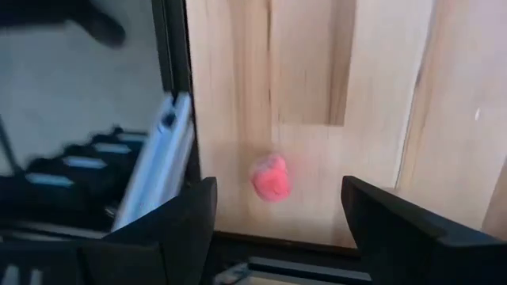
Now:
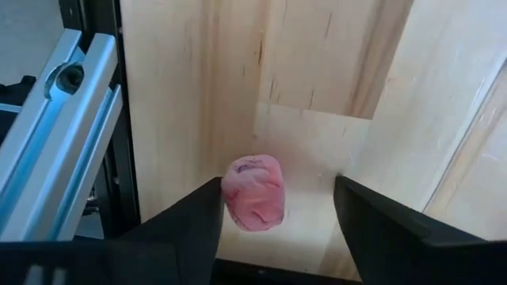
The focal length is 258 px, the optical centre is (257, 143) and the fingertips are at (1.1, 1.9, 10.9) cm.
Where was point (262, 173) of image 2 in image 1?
[272, 163]
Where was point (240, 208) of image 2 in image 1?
[259, 185]
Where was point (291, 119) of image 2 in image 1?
[293, 132]
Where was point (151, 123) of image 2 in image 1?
[210, 142]
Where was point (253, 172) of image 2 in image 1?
[267, 163]
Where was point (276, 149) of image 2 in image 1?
[286, 153]
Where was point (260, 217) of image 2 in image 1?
[273, 190]
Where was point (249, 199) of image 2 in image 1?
[264, 179]
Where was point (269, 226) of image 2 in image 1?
[281, 197]
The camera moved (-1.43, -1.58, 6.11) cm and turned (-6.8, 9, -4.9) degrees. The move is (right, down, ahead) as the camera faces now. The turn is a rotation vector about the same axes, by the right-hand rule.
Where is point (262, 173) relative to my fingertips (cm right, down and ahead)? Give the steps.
In image 1: (272, 163)
Lens distortion: small
Without the rotation = (272, 163) rotated by (6.8, -9, 4.9) degrees = (231, 132)
Parallax in y = 132 - 173 = -41 px
Pixels from centre = 132 - 143 = -11 px
Depth = (focal length · move down - pixels from centre · move ahead) / parallax = (258 · (-1.58) - (-11) · 6.11) / (-41) = (-407.64 - (-67.21)) / (-41) = -340.43 / (-41) = 8.3 cm
Right of the camera = (x - centre x) · depth / focal length = (262 - 257) · 8.3 / 258 = 0.2 cm
Down from the camera = (y - centre y) · depth / focal length = (173 - 143) · 8.3 / 258 = 1.0 cm
From the fingertips = (right, down, depth) - fingertips = (0.2, 1.0, 8.3) - (1.1, 1.9, 10.9) = (-0.9, -0.9, -2.6) cm
Between the fingers? maybe
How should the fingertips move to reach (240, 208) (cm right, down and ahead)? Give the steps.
In image 1: (259, 185)
Lens distortion: small
Without the rotation = (259, 185) rotated by (6.8, -9, 4.9) degrees = (216, 153)
Parallax in y = 153 - 208 = -55 px
Pixels from centre = 153 - 143 = 10 px
Depth = (focal length · move down - pixels from centre · move ahead) / parallax = (258 · (-1.58) - 10 · 6.11) / (-55) = (-407.64 - 61.1) / (-55) = -468.74 / (-55) = 8.5 cm
Right of the camera = (x - centre x) · depth / focal length = (240 - 257) · 8.5 / 258 = -0.6 cm
Down from the camera = (y - centre y) · depth / focal length = (208 - 143) · 8.5 / 258 = 2.1 cm
From the fingertips = (right, down, depth) - fingertips = (-0.6, 2.1, 8.5) - (1.1, 1.9, 10.9) = (-1.7, 0.2, -2.4) cm
Between the fingers? yes
